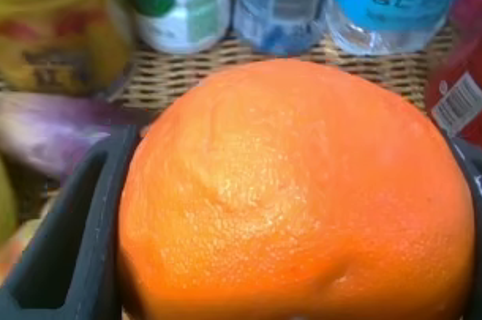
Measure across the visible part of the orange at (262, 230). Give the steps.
Physical size ~ 6.7 cm
Opposite edges: (119, 230), (473, 230)
Size in pixels = 473 - 119 = 354 px
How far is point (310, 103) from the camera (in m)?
0.09
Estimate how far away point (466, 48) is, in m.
0.22
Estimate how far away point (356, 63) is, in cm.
27.0
